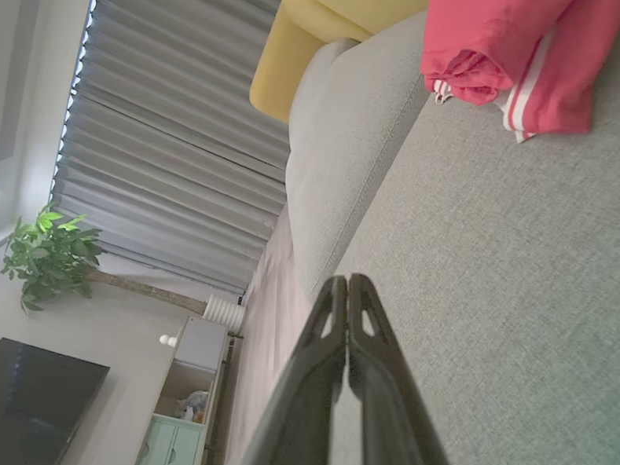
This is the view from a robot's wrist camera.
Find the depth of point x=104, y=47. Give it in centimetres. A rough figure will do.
~331cm.
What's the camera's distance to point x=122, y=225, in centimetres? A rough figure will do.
~390cm.
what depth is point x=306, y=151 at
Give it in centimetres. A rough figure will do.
~104cm.
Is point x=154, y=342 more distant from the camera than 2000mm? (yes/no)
Yes.
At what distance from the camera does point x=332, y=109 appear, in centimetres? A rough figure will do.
~91cm.
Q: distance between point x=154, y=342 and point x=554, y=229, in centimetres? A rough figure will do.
~347cm.
